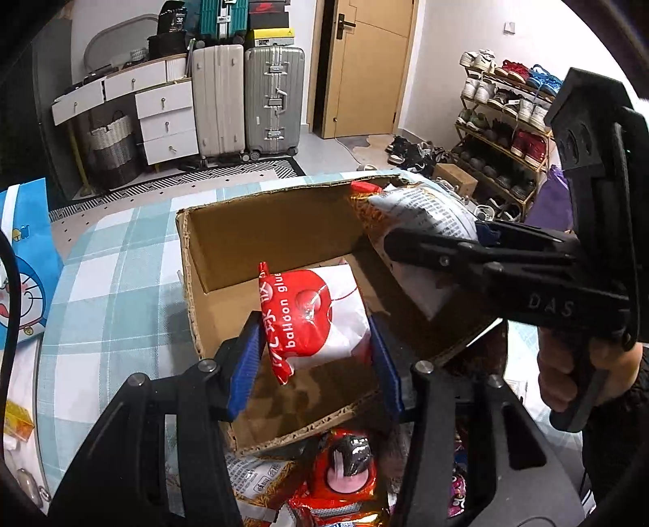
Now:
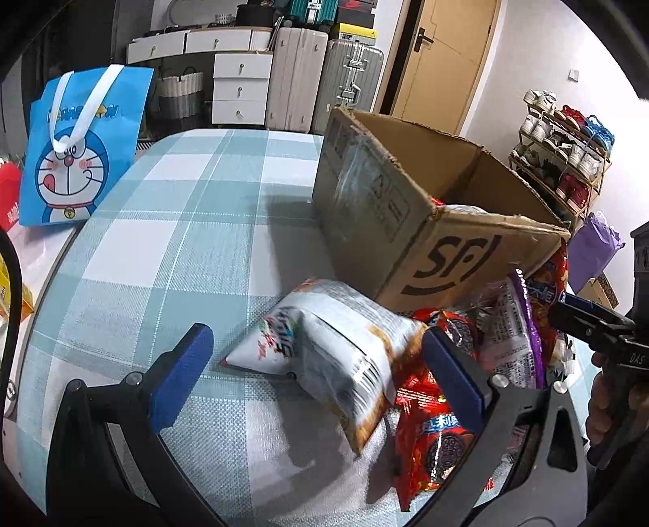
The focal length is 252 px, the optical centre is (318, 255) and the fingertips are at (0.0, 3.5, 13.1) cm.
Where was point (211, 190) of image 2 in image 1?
[119, 307]
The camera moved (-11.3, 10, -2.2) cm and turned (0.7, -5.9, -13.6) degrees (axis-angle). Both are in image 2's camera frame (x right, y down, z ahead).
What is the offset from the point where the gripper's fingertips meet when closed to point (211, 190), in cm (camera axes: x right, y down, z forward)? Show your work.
Same point in image 1: (119, 307)
Lens distortion: too large to triangulate
Estimated depth ≈ 31.1 cm
Right of the camera ≈ -14.6 cm
Down from the camera ≈ -8.8 cm
From the fingertips = (right, down, depth) − fingertips = (-14.6, -8.8, 31.1) − (0.0, 3.5, 13.1) = (-14.6, -12.3, 18.0) cm
Is that point where the fingertips would close? no
